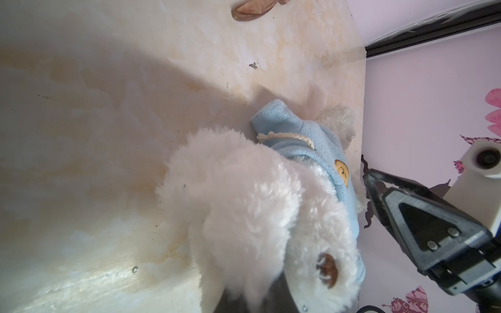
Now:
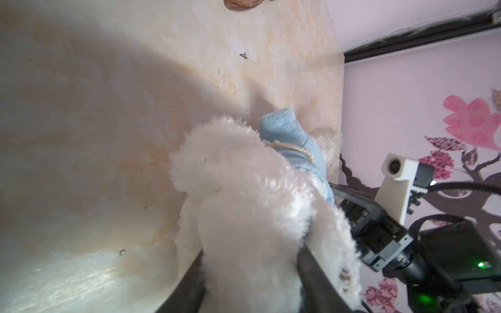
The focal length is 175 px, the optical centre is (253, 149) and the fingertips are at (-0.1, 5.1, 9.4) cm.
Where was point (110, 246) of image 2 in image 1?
[123, 264]
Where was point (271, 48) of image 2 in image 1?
[283, 54]
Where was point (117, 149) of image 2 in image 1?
[127, 172]
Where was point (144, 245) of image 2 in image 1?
[156, 261]
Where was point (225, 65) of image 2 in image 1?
[234, 78]
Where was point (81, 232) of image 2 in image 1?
[96, 253]
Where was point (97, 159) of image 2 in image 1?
[108, 184]
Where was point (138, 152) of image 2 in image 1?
[147, 173]
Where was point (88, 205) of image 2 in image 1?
[101, 228]
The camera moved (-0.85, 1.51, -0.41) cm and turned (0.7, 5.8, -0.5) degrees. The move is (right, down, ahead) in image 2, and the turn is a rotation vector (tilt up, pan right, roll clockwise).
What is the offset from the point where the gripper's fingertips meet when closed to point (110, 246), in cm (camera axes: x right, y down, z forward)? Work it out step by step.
Match in image 1: (123, 264)
Lens distortion: small
Corrected for the turn = (123, 264) rotated by (-0.7, -5.8, 0.5) degrees = (91, 276)
Disparity in y = 276 - 246 = 30 px
Pixels from centre = 276 - 149 = 127 px
Depth = (focal length · move down - pixels from centre · move ahead) / disparity = (175 · 1.51 - 127 · (-0.41)) / 30 = (264.25 - (-52.07)) / 30 = 316.32 / 30 = 10.5 cm
Right of the camera ≈ -8.6 cm
Down from the camera ≈ 5.5 cm
From the fingertips = (right, down, depth) - fingertips = (-8.6, 5.5, 10.5) - (-0.1, 5.1, 9.4) = (-8.5, 0.4, 1.1) cm
Would closing now pinch that exact spot? no
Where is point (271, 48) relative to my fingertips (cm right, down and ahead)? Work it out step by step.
Match in image 1: (283, 54)
Lens distortion: small, but non-square pixels can throw off triangulation
Depth ≈ 25.6 cm
Right of the camera ≈ 2.7 cm
Down from the camera ≈ -13.7 cm
From the fingertips = (right, down, depth) - fingertips = (2.7, -13.7, 25.6) - (-0.1, 5.1, 9.4) = (2.8, -18.8, 16.2) cm
Would closing now pinch that exact spot? no
